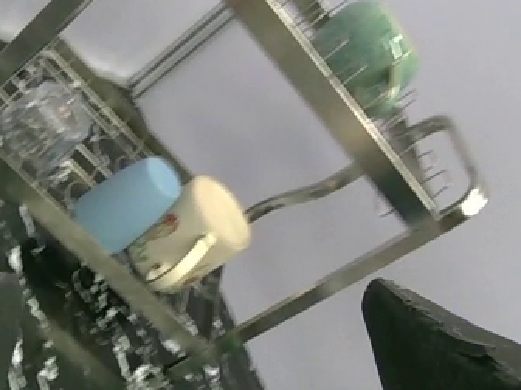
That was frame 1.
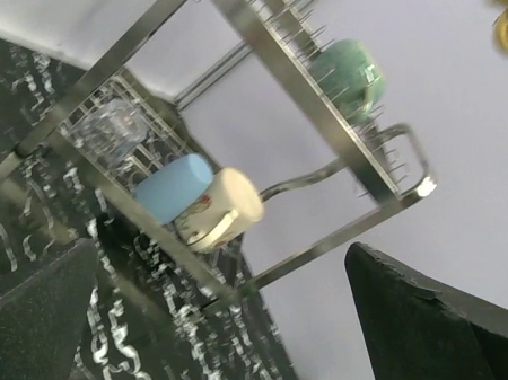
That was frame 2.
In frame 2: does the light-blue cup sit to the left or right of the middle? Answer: Left.
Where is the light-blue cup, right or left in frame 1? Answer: Left.
